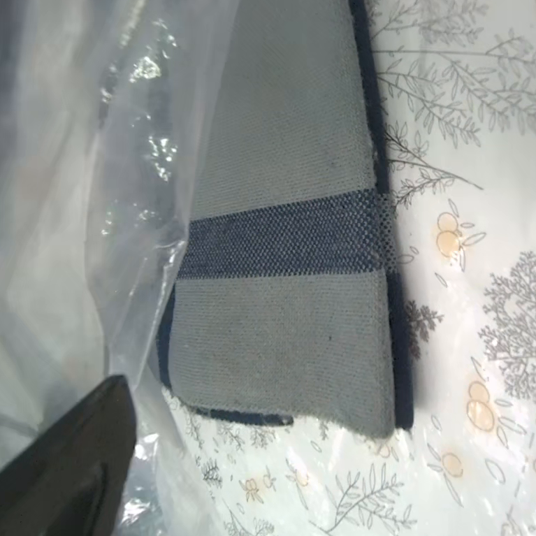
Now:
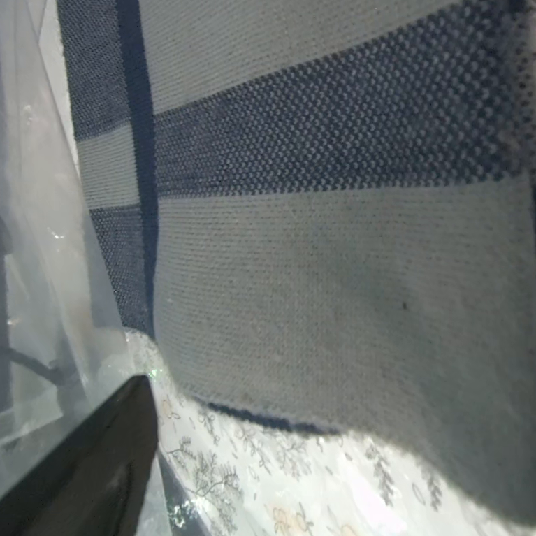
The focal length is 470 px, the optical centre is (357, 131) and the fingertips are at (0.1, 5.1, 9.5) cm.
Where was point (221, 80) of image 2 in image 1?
[229, 207]
